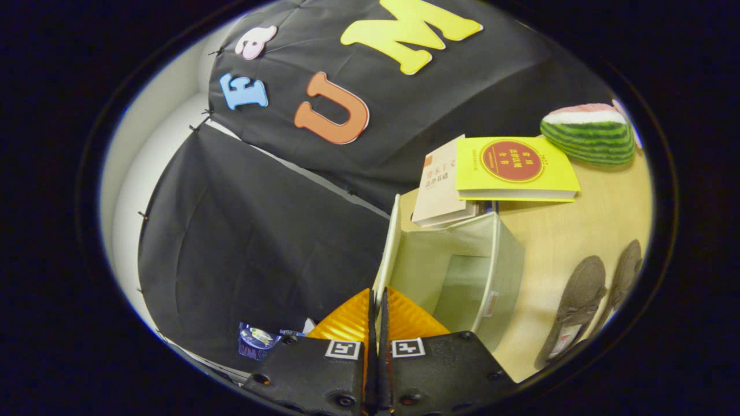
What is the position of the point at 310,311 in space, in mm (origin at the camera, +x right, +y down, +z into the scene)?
(-410, 734, 959)

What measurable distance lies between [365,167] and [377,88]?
1.408 feet

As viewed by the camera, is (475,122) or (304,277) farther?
(304,277)

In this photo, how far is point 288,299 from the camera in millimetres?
921

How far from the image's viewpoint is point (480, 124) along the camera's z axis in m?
0.461

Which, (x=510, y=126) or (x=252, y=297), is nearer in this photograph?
(x=510, y=126)

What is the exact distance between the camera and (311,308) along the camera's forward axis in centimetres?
96.3

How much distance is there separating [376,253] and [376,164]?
1.962 ft

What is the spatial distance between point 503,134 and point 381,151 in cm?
48.4

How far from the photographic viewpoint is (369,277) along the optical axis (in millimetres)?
1067

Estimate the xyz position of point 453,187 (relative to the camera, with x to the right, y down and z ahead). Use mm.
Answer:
(187, -62, 416)

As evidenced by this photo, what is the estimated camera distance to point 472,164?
347mm

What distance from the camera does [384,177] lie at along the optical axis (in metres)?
0.860

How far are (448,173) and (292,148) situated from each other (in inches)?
32.23

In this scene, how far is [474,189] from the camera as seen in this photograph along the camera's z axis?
320 mm

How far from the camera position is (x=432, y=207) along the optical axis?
1.467 ft

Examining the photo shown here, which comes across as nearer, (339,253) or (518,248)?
(518,248)

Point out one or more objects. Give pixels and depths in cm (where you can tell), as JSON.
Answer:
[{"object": "cream-coloured book", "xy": [443, 188], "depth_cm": 44.9}, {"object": "pale green fabric storage box", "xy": [463, 271]}, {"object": "light wooden table", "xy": [555, 231]}, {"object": "small blue-and-white packet", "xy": [254, 339]}, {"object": "watermelon-slice-shaped plush cushion", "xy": [589, 133]}, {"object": "black cloth wall", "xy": [254, 231], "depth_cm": 90.2}]
